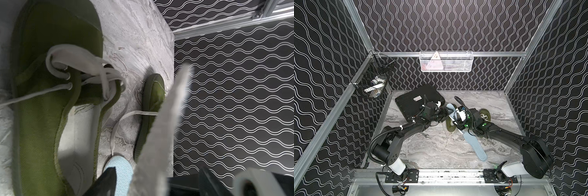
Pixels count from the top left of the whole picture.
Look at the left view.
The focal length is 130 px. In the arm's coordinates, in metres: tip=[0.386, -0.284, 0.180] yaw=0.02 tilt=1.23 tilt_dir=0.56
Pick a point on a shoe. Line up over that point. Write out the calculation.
Shoe: pixel (42, 122)
Going straight down, the gripper lands at: (53, 152)
Gap right in the image ≈ -0.009 m
Gap up in the image ≈ 0.031 m
Image right, in the arm's axes = (cos(yaw), sin(yaw)) = (cos(0.02), sin(0.02)) = (1.000, 0.020)
Image up, in the arm's axes = (-sin(yaw), cos(yaw)) = (-0.020, 1.000)
Move = gap right * image right + gap up * image up = -0.009 * (1.000, 0.020) + 0.031 * (-0.020, 1.000) = (-0.010, 0.031) m
Goal = tip + move = (0.386, -0.284) + (-0.010, 0.031) = (0.376, -0.253) m
Distance to move = sqrt((-0.010)^2 + 0.031^2) = 0.033 m
Lined up already (within 0.02 m)? 0.033 >= 0.02, so no
